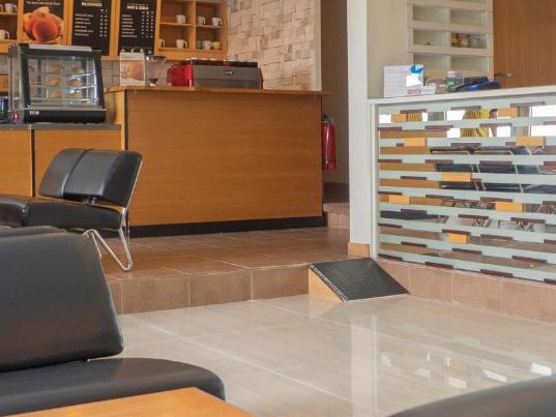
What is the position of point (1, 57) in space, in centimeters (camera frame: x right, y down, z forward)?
(-295, -161, 1015)

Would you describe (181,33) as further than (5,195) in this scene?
Yes

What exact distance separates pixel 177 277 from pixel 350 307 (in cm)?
102

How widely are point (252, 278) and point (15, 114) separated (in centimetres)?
290

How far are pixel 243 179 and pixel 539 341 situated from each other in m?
3.83

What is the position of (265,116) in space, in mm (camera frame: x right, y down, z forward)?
(-105, -782, 8060)

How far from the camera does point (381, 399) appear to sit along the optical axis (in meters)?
3.53

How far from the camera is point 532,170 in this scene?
508 cm

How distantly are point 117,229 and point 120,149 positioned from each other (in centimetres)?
162

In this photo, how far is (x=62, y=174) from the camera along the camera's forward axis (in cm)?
632

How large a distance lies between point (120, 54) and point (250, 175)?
202 centimetres

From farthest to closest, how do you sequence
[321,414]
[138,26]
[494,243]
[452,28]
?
[138,26], [452,28], [494,243], [321,414]

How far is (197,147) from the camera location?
7.68m

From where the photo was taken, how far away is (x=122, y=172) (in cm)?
593

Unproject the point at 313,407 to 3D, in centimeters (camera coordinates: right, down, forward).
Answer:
(13, 71, 345)

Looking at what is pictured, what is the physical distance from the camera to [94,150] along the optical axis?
20.5 ft

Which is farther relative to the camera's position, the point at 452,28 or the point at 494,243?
the point at 452,28

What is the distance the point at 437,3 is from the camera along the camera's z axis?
680 cm

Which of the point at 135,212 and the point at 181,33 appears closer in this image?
the point at 135,212

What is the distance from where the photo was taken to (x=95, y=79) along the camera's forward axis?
7799 mm

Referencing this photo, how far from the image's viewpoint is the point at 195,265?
599 centimetres

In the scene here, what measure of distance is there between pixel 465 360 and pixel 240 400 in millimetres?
1119

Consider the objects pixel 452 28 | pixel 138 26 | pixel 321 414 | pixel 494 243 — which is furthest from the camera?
pixel 138 26
